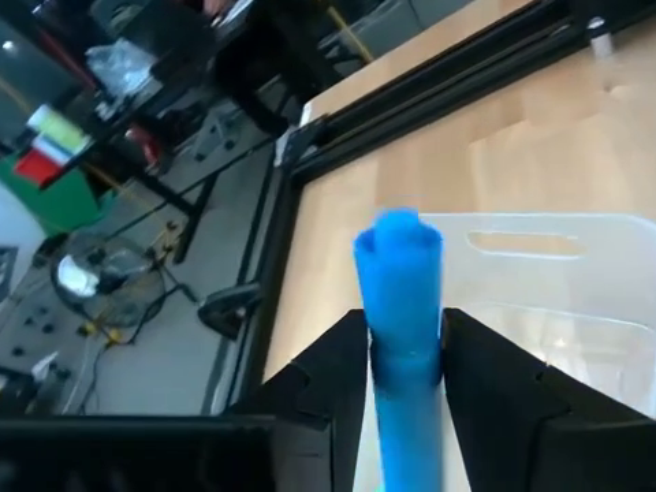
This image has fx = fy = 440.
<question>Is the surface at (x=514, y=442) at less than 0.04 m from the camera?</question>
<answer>no</answer>
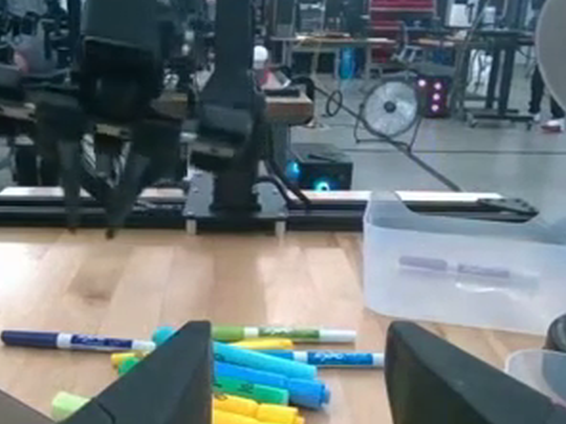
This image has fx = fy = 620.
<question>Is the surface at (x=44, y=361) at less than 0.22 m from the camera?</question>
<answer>no</answer>
